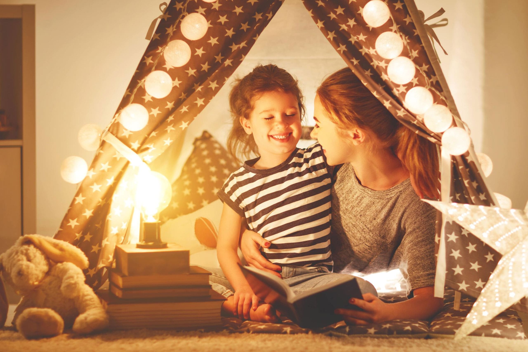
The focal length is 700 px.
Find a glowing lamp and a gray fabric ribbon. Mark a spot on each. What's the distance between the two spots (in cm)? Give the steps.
Glowing lamp: at (152, 207), depth ≈ 163.8 cm
Gray fabric ribbon: at (434, 26), depth ≈ 161.1 cm
Difference across the image ≈ 77.7 cm
Depth difference = 163.8 - 161.1 = 2.7 cm
Distance = √(difference across the image² + depth difference²) = √(77.7² + 2.7²) = 77.7 cm
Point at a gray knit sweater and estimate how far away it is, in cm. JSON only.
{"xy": [382, 230], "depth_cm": 171.1}
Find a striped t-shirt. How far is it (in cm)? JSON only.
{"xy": [287, 207], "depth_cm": 174.8}
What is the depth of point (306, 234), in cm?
173.0
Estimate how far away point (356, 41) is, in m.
1.60
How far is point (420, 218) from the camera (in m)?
1.66
